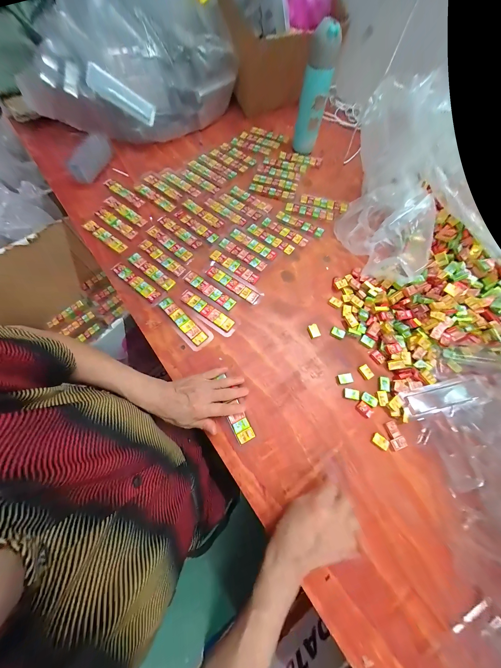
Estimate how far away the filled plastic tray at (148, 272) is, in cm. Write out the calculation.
Edges: (130, 255), (172, 287)
Actual size ≈ 10.8 cm
Size in pixels = √((172 - 130)² + (287 - 255)²) = 53 px
Focal length ≈ 220 px
Distance = focal length · actual size / size in pixels = 220 · 10.8 / 53 = 44.8 cm
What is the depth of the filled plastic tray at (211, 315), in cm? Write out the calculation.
Edges: (181, 295), (232, 330)
Actual size ≈ 12.2 cm
Size in pixels = √((232 - 181)² + (330 - 295)²) = 62 px
Distance = focal length · actual size / size in pixels = 220 · 12.2 / 62 = 43.3 cm
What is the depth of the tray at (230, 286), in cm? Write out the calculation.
Edges: (208, 268), (258, 301)
Actual size ≈ 12.4 cm
Size in pixels = √((258 - 208)² + (301 - 268)²) = 60 px
Distance = focal length · actual size / size in pixels = 220 · 12.4 / 60 = 45.5 cm
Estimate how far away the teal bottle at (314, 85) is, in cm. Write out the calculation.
Edges: (331, 17), (303, 154)
Actual size ≈ 33.5 cm
Size in pixels = √((331 - 303)² + (154 - 17)²) = 140 px
Distance = focal length · actual size / size in pixels = 220 · 33.5 / 140 = 52.6 cm
